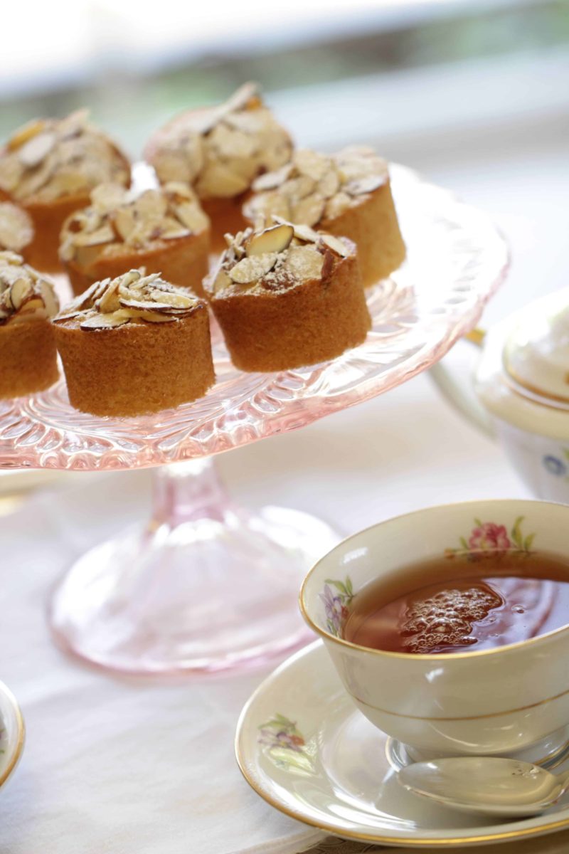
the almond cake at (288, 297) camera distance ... 59.4 centimeters.
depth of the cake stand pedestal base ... 66.6 centimeters.
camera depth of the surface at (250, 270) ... 59.8 centimeters.
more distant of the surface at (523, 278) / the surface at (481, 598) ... The surface at (523, 278).
